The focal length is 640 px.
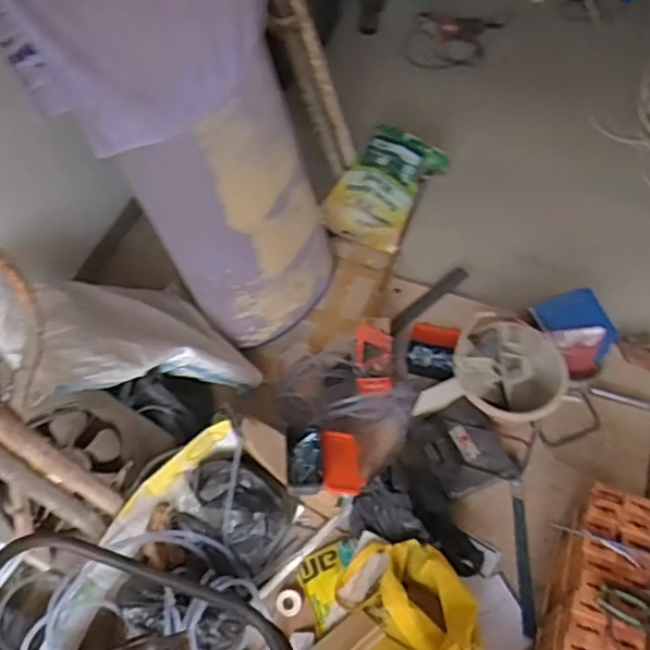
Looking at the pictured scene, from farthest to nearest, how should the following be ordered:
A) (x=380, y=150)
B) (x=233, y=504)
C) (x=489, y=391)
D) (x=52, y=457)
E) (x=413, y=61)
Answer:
(x=413, y=61) > (x=380, y=150) > (x=489, y=391) > (x=233, y=504) > (x=52, y=457)

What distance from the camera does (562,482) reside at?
142.1 cm

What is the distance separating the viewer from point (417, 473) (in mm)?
1338

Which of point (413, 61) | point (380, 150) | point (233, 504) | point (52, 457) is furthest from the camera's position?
point (413, 61)

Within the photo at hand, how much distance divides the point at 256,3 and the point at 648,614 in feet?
4.308

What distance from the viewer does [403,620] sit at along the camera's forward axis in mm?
1205

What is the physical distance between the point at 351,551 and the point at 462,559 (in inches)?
9.34

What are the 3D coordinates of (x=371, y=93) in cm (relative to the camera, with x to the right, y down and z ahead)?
(16.9, -83.6, 230.0)

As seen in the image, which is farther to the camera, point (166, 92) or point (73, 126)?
point (73, 126)

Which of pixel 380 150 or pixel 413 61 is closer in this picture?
pixel 380 150

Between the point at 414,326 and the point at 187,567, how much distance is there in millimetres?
847

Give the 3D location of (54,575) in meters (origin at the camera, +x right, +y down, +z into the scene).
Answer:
(-0.543, 0.504, 1.277)

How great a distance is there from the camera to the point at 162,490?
127.3 centimetres

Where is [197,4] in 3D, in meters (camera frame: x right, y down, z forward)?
(-0.222, -0.559, 1.118)

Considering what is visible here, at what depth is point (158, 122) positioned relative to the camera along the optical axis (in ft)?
3.921

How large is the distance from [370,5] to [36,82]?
1.588 meters

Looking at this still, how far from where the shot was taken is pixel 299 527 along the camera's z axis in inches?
55.69

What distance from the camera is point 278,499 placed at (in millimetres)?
1311

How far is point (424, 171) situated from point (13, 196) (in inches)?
42.92

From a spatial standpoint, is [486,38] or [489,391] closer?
[489,391]

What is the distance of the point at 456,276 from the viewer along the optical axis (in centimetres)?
169.0

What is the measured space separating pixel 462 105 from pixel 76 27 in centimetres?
136.3

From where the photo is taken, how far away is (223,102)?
1.245 meters
